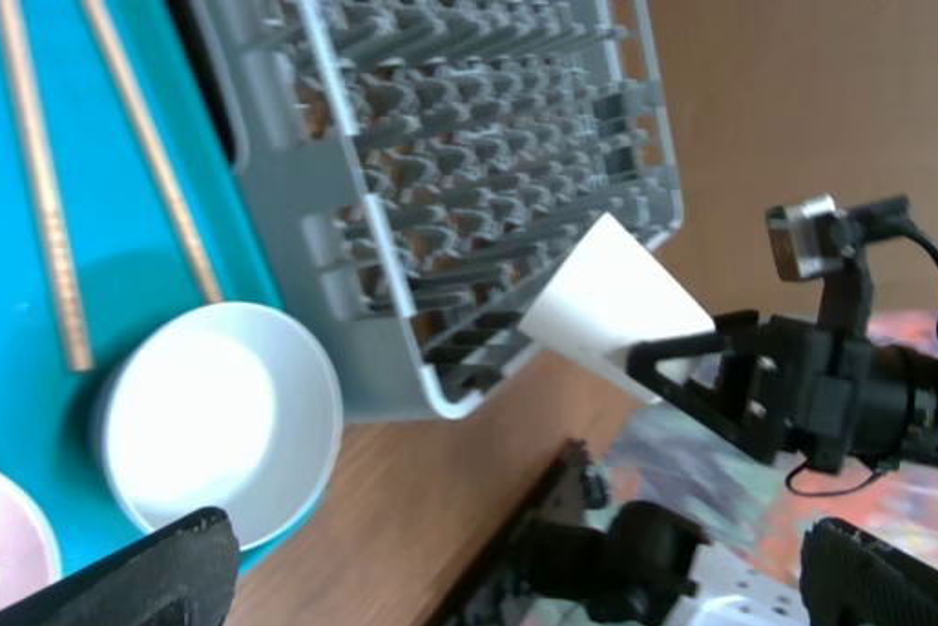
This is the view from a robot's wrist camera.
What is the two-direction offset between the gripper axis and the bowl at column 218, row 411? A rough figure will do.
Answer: left: 17 centimetres / down: 11 centimetres
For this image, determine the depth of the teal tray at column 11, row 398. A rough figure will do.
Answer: 25 centimetres
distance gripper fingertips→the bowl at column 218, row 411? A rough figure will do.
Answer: 28 centimetres
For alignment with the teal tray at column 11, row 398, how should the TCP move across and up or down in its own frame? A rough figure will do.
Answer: left: 22 centimetres / down: 7 centimetres
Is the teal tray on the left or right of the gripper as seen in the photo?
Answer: left
